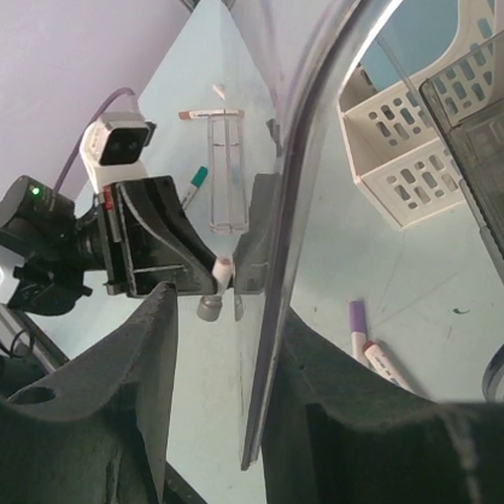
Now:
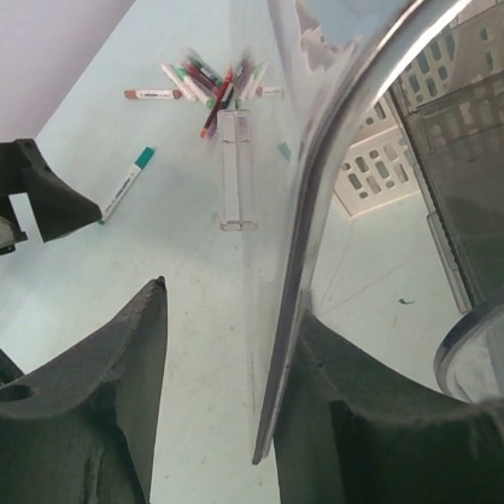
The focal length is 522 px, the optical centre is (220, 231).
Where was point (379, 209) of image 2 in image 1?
[429, 218]
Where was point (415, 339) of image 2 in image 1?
[470, 350]
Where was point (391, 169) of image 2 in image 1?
[438, 179]
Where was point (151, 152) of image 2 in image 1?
[205, 171]
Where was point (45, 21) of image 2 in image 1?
[102, 51]
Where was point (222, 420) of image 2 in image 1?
hidden
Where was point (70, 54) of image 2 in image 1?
[127, 80]
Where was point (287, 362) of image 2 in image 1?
on the gripper
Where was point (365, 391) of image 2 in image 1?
on the gripper
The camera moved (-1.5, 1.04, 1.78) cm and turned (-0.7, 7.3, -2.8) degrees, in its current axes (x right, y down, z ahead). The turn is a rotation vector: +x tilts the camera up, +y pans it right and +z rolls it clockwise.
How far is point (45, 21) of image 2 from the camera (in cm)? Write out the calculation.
Same point in image 1: (102, 51)
Lens distortion: small
Without the rotation = (102, 51) rotated by (0.7, -7.3, 2.8) degrees = (39, 30)
Parallax in y = 30 - 21 = 9 px, too small to triangulate
Depth ≈ 96.7 cm
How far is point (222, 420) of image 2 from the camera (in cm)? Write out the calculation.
Same point in image 1: hidden, so can't triangulate
Depth ≈ 45.2 cm
